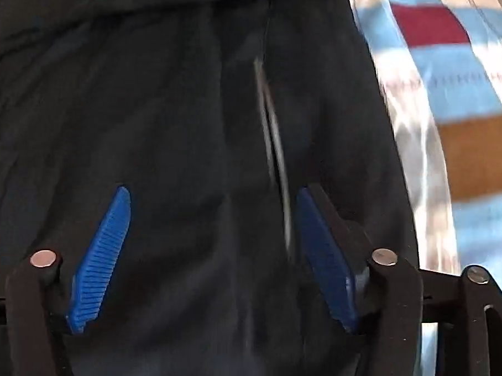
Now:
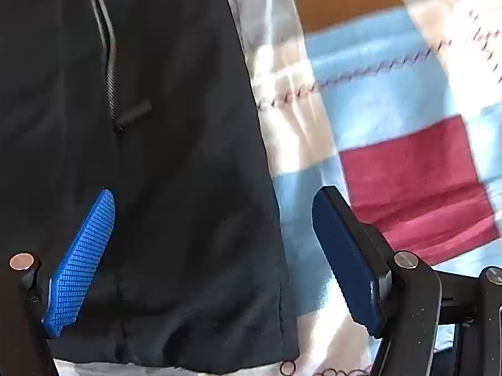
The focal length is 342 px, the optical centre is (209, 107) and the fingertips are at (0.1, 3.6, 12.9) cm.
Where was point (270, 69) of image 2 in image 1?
[424, 231]
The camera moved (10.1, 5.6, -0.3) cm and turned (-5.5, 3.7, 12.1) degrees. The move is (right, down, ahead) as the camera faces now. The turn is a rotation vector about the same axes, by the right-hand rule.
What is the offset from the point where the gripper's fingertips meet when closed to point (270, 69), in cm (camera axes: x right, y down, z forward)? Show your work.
In image 1: (424, 231)
Lens distortion: too large to triangulate
Depth by eye ≈ 19.3 cm
Right of the camera = (x - centre x) * depth / focal length = (270 - 209) * 19.3 / 342 = 3.4 cm
Down from the camera = (y - centre y) * depth / focal length = (69 - 107) * 19.3 / 342 = -2.1 cm
From the fingertips = (right, down, depth) - fingertips = (3.4, -2.1, 19.3) - (0.1, 3.6, 12.9) = (3.3, -5.7, 6.4) cm
Between the fingers? no
